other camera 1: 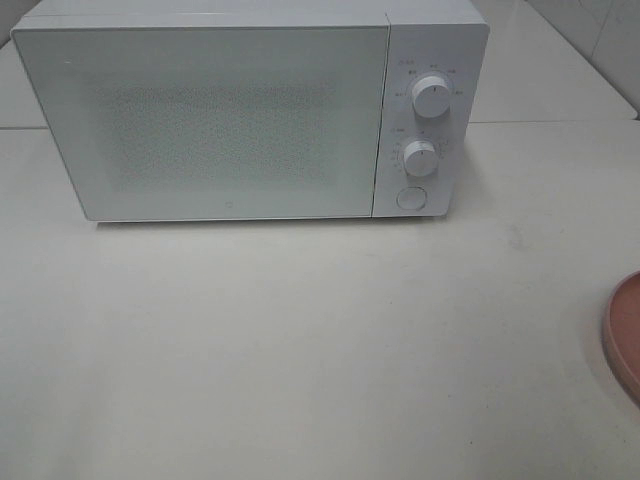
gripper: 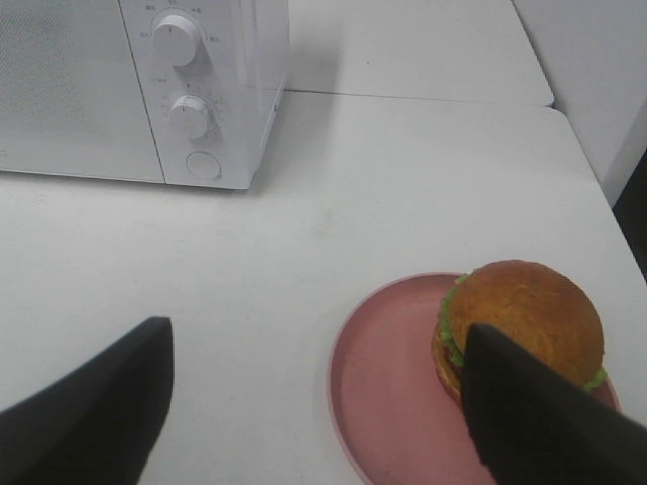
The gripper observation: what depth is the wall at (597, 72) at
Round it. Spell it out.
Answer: sixty-one centimetres
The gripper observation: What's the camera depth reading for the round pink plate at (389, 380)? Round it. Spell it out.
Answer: forty centimetres
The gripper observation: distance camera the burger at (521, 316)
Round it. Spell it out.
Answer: thirty-two centimetres
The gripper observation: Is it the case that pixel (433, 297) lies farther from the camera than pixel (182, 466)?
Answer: yes
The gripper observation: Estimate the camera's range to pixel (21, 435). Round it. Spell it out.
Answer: seven centimetres
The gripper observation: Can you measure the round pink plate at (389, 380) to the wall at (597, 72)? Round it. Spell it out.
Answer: forty-seven centimetres
